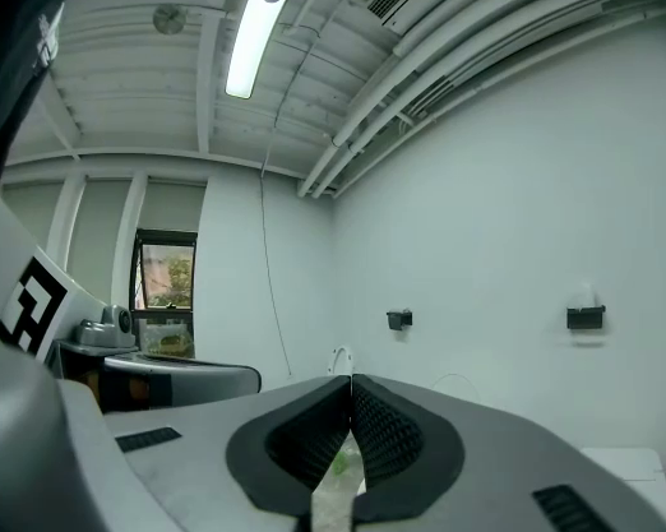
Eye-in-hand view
farther from viewpoint the spot at pixel (396, 370) vs the spot at pixel (254, 165) ... The spot at pixel (254, 165)
farther object (the spot at pixel (317, 309) | the spot at pixel (527, 259)) ... The spot at pixel (317, 309)
viewer distance to the spot at pixel (498, 387) ... 70 cm
the spot at pixel (527, 259) ↔ the spot at pixel (254, 165) distance ... 255 cm
the spot at pixel (493, 308) depth (from camera) ... 82 cm
the spot at pixel (324, 322) camera range ... 219 cm
